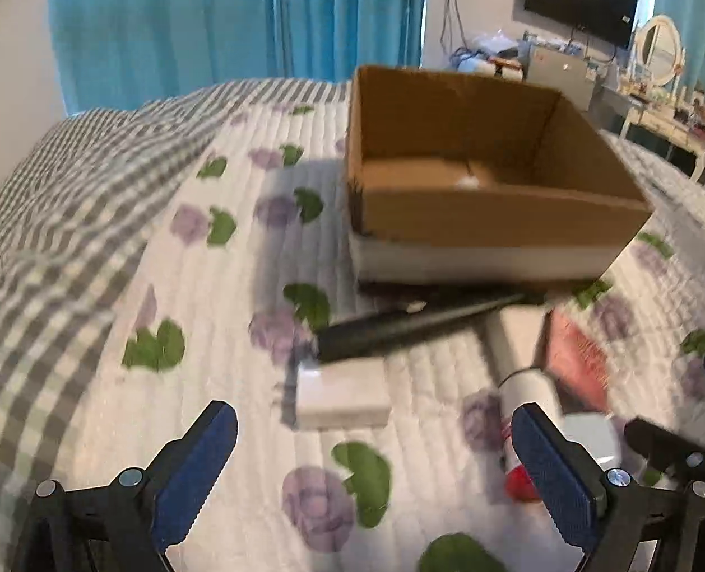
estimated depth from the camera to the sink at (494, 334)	no sink in view
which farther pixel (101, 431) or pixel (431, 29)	pixel (431, 29)
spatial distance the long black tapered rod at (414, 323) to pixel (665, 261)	290 millimeters
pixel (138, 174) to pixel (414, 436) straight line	285 millimeters
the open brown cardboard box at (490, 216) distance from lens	183 millimeters
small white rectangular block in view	yes
